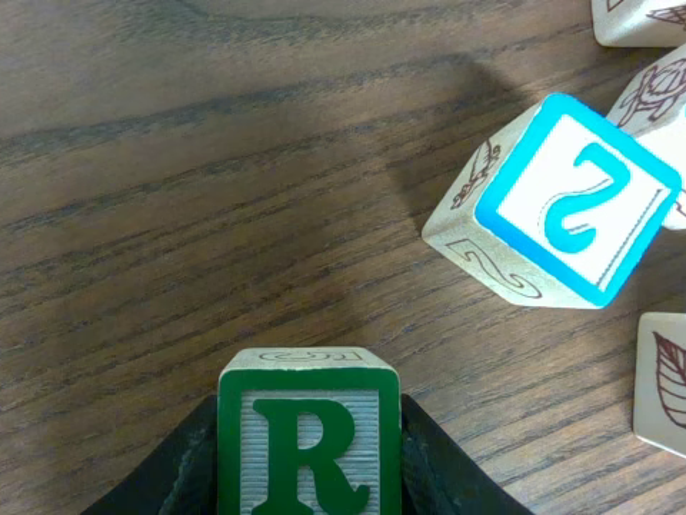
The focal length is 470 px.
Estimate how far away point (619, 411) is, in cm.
10.9
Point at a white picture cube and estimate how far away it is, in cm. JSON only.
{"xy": [548, 216], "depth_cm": 8.1}
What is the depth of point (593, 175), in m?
0.082
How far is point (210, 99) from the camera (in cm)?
11.1
